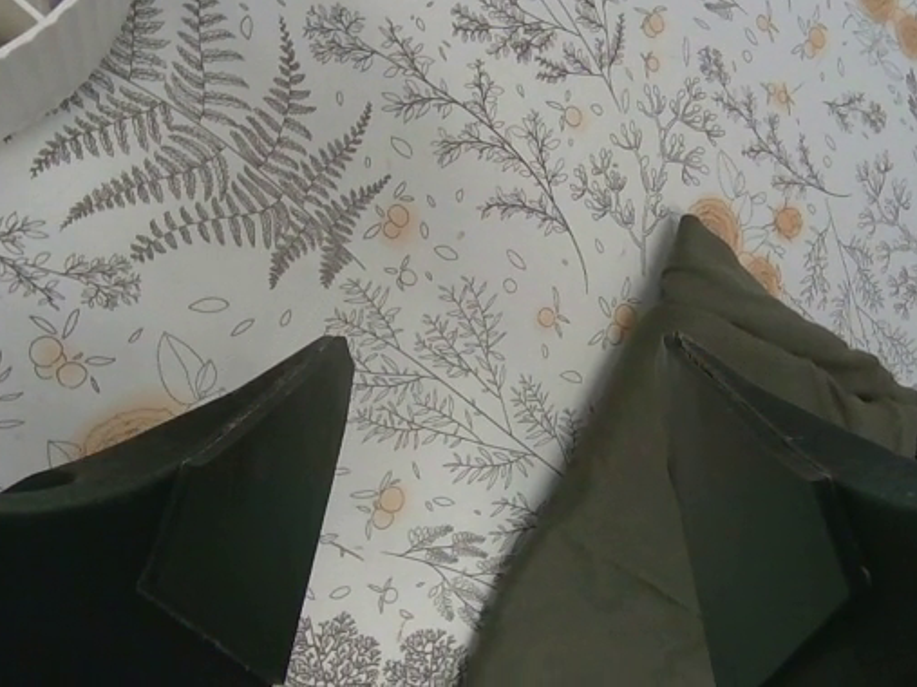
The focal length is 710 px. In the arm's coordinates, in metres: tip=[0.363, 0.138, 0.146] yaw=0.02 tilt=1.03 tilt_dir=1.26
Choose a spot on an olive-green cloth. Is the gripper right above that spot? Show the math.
Olive-green cloth: at (594, 606)
Going straight down, the gripper lands at: (339, 333)
Gap right in the picture ≈ 0.106 m
Gap up in the picture ≈ -0.114 m
Picture right, in the arm's axes = (cos(yaw), sin(yaw)) = (cos(0.02), sin(0.02)) = (1.000, 0.020)
Picture up, in the arm's axes = (-sin(yaw), cos(yaw)) = (-0.020, 1.000)
Move = gap right · picture right + gap up · picture up = 0.106 · (1.000, 0.020) + (-0.114) · (-0.020, 1.000) = (0.108, -0.112) m
Goal = tip + move = (0.363, 0.138) + (0.108, -0.112) = (0.471, 0.026) m
Distance to move = √(0.108² + (-0.112)²) = 0.156 m
Lined up (within 0.02 m)? 0.156 ≥ 0.02, so no
